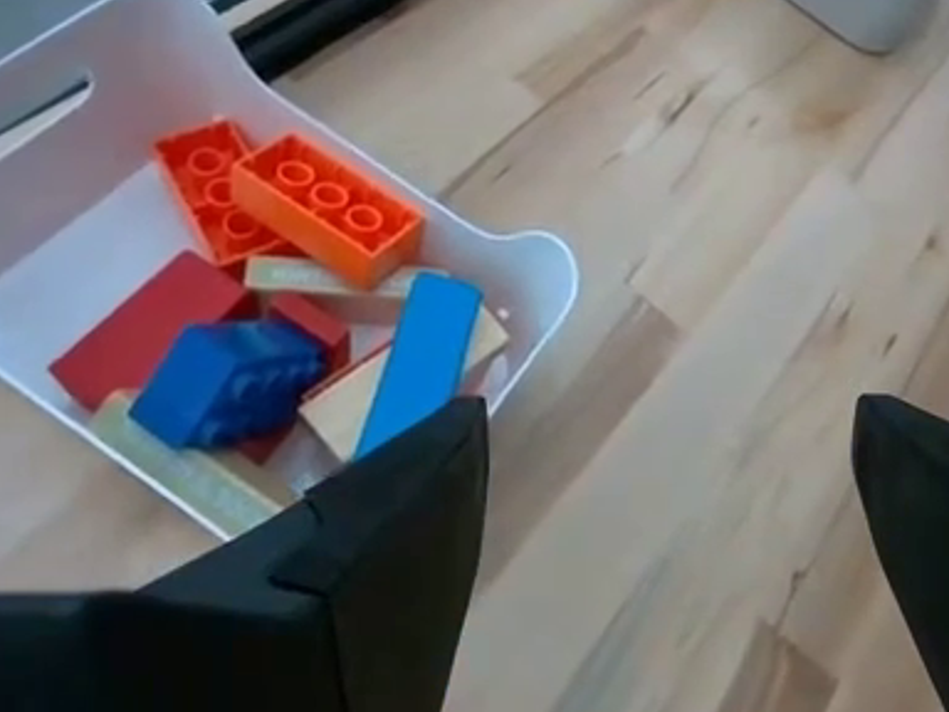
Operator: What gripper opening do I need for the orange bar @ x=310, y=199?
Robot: around 37 millimeters
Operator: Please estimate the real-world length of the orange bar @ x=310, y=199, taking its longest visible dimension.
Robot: around 71 millimeters
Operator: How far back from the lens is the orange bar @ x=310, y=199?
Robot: around 299 millimeters
